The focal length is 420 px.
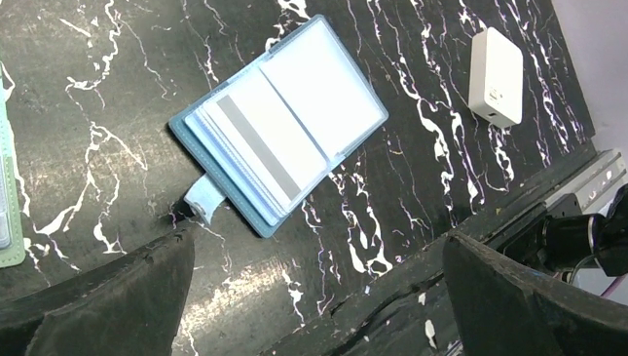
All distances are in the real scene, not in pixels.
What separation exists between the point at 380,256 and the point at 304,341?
3.91 inches

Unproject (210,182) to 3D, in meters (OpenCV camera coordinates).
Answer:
(-0.069, 0.003, 0.286)

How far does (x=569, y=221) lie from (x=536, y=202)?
5.5cm

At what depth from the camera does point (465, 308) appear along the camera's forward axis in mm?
124

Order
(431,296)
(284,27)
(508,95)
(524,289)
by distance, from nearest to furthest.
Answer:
(524,289) < (284,27) < (431,296) < (508,95)

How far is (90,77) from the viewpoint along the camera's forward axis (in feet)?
0.855

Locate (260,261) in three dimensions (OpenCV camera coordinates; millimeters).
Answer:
(-38, 60, 299)

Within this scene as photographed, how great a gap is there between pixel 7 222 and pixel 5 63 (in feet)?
0.295

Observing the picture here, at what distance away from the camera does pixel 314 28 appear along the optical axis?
341mm

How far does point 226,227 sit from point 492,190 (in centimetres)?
31.8

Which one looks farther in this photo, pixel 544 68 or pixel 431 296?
pixel 544 68

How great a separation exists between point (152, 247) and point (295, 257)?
20.0 cm

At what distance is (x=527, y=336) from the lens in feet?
0.286

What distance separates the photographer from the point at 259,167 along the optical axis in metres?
0.295

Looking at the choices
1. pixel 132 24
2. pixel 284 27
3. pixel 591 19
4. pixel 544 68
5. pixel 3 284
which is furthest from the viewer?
pixel 591 19

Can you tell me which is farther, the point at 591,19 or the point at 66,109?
the point at 591,19

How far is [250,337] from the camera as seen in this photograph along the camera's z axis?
0.936ft

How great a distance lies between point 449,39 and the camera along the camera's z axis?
1.564 feet

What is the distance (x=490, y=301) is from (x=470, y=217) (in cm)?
35.5

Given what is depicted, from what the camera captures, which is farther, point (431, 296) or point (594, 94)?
point (594, 94)

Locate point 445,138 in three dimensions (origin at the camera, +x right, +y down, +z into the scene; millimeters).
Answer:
(138, -42, 440)

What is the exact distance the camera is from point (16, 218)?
22.5 cm

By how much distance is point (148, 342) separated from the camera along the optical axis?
112 millimetres
